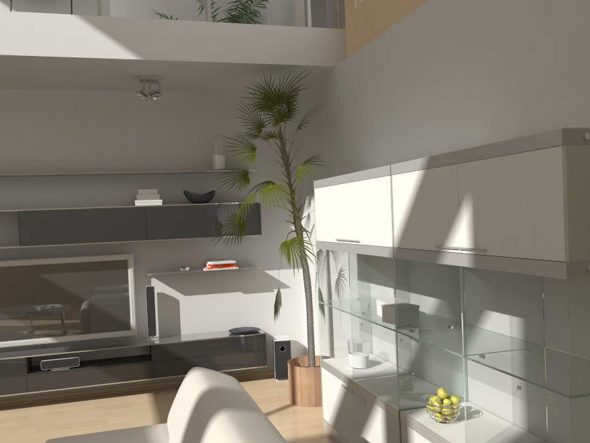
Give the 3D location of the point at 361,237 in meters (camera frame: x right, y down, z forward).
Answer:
(0.38, 0.09, 3.43)

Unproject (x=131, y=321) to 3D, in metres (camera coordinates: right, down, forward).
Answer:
(-1.46, 0.90, 5.31)

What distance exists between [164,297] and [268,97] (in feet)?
7.05

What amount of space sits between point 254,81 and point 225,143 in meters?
0.73

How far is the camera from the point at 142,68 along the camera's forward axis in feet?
15.1

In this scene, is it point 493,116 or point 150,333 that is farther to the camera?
point 150,333

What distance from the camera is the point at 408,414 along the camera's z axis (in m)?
2.99

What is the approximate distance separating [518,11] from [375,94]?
1.50 meters

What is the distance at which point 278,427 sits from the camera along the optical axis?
4292 mm

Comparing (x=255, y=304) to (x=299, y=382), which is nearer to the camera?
(x=299, y=382)

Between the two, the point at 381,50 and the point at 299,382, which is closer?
the point at 381,50

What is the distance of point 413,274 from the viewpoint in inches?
121

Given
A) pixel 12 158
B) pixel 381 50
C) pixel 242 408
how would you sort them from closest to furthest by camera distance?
pixel 242 408, pixel 381 50, pixel 12 158

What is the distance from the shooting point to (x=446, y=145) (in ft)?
10.8

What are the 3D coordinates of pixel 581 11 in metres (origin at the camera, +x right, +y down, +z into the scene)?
(1.10, -0.81, 2.32)

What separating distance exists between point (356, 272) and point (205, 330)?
241 cm

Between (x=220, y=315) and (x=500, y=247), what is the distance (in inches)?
150

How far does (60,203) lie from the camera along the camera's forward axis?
5220 millimetres

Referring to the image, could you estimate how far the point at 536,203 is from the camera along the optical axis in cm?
201

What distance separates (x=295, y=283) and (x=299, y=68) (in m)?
2.10

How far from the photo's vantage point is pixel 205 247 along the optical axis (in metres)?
5.59

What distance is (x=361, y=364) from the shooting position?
364 centimetres

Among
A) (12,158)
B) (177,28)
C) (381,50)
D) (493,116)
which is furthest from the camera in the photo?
(12,158)
